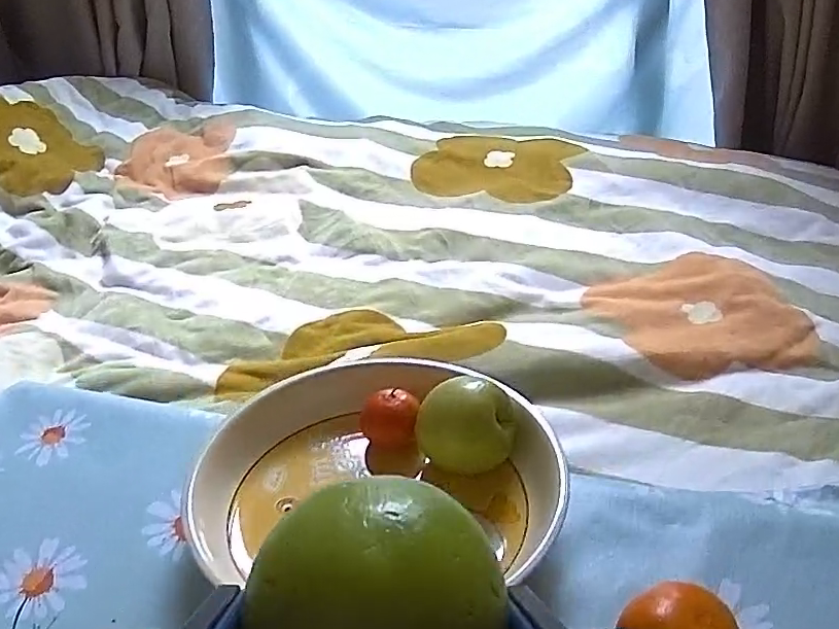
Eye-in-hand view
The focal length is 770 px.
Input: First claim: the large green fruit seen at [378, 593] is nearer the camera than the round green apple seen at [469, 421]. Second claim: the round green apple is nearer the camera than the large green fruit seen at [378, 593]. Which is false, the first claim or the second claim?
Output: The second claim.
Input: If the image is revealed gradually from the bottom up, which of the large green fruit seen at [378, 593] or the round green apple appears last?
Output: The round green apple.
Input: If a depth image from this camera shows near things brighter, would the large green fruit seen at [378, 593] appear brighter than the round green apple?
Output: Yes.
